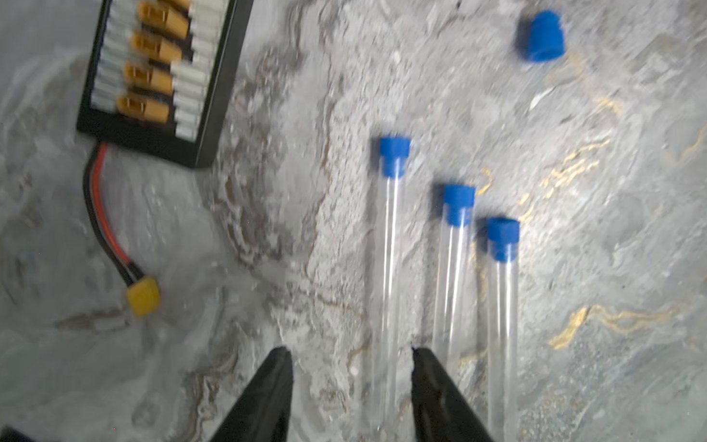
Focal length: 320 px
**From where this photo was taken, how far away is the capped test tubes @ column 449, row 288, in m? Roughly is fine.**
Somewhere near 0.18 metres.

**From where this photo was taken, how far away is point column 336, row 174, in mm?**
That's 177 millimetres.

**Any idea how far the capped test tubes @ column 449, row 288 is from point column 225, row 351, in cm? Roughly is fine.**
Roughly 13 centimetres in a straight line.

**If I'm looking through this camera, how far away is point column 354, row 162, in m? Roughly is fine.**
It's about 0.18 metres away.

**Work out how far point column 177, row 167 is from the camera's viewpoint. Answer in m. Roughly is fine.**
It's 0.18 metres away.

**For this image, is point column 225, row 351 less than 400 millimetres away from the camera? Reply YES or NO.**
YES.

